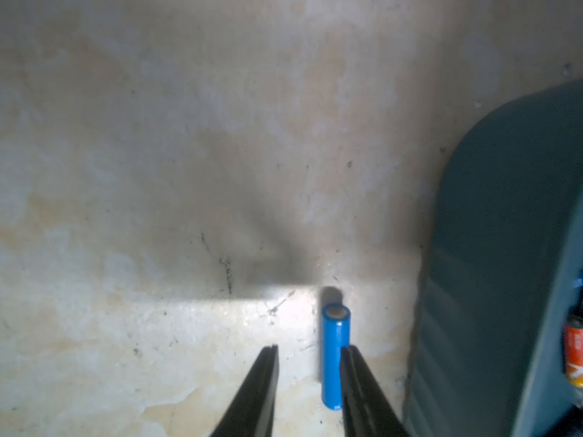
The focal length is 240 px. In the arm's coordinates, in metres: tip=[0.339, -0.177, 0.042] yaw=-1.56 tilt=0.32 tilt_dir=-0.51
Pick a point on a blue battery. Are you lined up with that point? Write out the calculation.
Blue battery: at (332, 355)
Going straight down, the gripper lands at: (308, 316)
Gap right in the picture ≈ 0.010 m
Gap up in the picture ≈ -0.013 m
Picture right, in the arm's axes = (cos(yaw), sin(yaw)) = (cos(-1.56), sin(-1.56)) = (0.011, -1.000)
Picture up, in the arm's axes = (-sin(yaw), cos(yaw)) = (1.000, 0.011)
Move = gap right * picture right + gap up * picture up = 0.010 * (0.011, -1.000) + (-0.013) * (1.000, 0.011) = (-0.013, -0.010) m
Target = tip + move = (0.339, -0.177) + (-0.013, -0.010) = (0.326, -0.187) m
Length of the move = sqrt((-0.013)^2 + (-0.010)^2) = 0.016 m
Lined up (within 0.02 m)? 0.016 < 0.02, so yes
